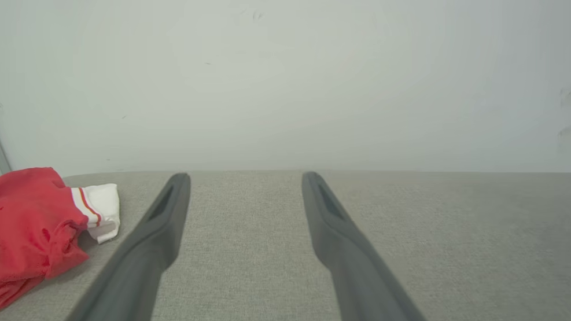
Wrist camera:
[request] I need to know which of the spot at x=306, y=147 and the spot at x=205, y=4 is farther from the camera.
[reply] The spot at x=306, y=147.
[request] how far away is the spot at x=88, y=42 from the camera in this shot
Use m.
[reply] Roughly 0.556 m.
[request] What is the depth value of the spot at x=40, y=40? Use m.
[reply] Roughly 0.543 m.
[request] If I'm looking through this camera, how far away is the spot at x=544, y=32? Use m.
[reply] Roughly 0.621 m.
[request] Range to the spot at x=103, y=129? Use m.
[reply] Roughly 0.635 m.
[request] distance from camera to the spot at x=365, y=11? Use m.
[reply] Roughly 0.580 m.
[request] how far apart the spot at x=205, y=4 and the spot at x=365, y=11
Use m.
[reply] Roughly 0.323 m.
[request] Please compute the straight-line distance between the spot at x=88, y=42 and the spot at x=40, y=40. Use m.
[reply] Roughly 0.108 m.
